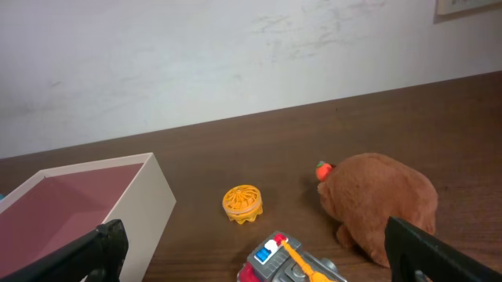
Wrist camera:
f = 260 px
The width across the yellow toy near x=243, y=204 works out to 0.049 metres.
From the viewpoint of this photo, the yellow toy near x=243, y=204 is 0.322 metres away.
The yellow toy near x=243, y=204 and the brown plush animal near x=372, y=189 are 0.155 metres apart.
